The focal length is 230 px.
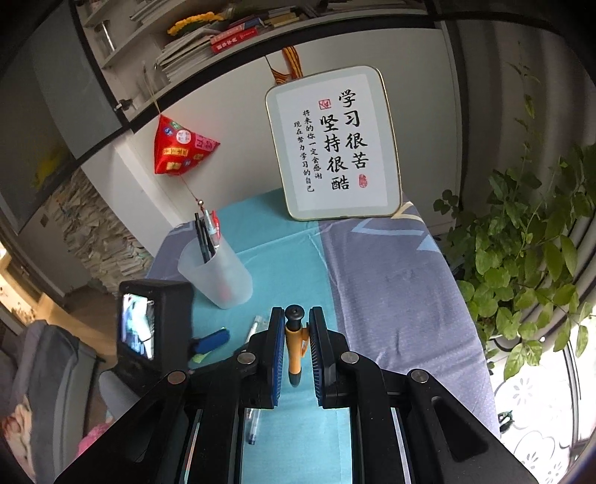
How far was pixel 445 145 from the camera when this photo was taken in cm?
57.7

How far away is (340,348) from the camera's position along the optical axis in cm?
8.6

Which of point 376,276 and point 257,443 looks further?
point 376,276

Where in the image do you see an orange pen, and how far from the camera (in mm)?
[294,350], 123 mm

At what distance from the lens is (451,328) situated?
19.3 cm

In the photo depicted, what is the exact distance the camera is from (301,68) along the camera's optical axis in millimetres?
450

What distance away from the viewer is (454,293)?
21.6cm

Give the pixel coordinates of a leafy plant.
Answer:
(522,260)

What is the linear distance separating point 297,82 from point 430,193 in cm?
65.4

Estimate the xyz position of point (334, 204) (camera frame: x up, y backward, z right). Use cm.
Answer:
(7.8, -35.6, 6.1)

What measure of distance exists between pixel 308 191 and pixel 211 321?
254 millimetres

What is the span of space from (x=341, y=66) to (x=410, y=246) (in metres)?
0.51

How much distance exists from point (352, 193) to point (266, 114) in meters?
0.40

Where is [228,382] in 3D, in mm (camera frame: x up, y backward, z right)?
(-42, -65, -22)

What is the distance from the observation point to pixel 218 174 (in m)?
0.68

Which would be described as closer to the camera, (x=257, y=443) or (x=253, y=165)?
(x=257, y=443)

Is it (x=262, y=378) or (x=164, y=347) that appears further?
(x=164, y=347)

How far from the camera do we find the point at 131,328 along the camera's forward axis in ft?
0.43

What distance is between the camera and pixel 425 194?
0.72 m
